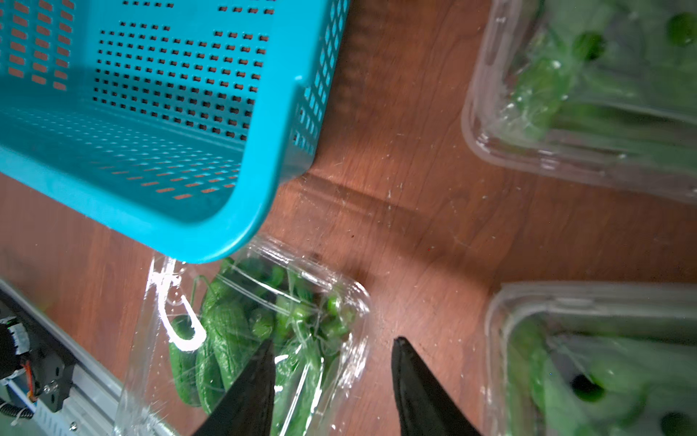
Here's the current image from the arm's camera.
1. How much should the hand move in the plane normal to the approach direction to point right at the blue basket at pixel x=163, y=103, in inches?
left by 6.2; up by 2.9
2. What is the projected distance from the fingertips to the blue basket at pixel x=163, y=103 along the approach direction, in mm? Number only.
171
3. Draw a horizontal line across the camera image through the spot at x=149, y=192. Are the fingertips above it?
no
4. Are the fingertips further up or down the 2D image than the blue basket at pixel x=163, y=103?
down
